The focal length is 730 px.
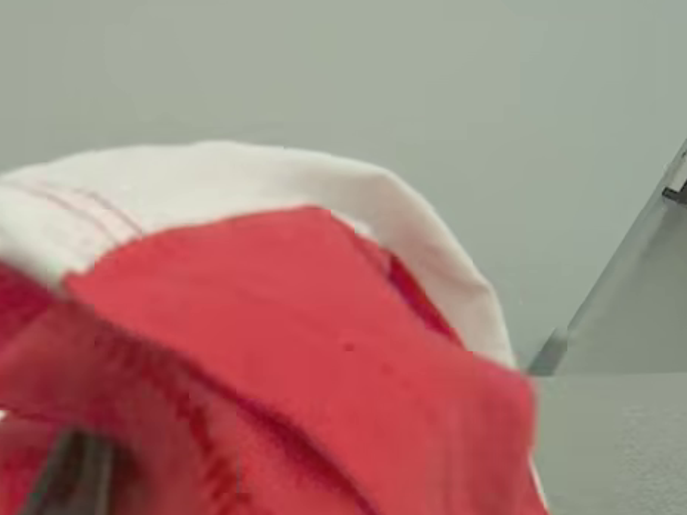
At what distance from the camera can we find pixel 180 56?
0.571 metres

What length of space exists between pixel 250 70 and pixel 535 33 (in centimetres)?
30.3

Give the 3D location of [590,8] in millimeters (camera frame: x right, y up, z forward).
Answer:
(224, 233, 808)

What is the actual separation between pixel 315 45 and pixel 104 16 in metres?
0.186

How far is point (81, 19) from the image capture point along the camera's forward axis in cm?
51.3

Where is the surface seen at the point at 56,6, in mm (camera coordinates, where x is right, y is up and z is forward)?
(-197, 178, 498)

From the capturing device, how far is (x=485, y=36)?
0.747 m

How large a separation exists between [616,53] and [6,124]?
0.630 metres

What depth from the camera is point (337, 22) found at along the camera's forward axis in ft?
2.112

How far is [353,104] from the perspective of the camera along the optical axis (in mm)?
694

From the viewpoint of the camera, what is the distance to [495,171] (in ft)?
2.787

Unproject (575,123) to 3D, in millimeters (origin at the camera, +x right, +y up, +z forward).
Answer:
(235, 137, 882)

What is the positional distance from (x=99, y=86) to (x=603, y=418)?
42.2 cm

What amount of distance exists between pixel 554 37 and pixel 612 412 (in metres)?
0.406

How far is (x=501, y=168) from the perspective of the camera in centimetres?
85.2

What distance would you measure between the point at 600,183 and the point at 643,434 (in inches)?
19.50

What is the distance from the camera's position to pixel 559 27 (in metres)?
0.796

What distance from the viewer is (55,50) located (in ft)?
1.671
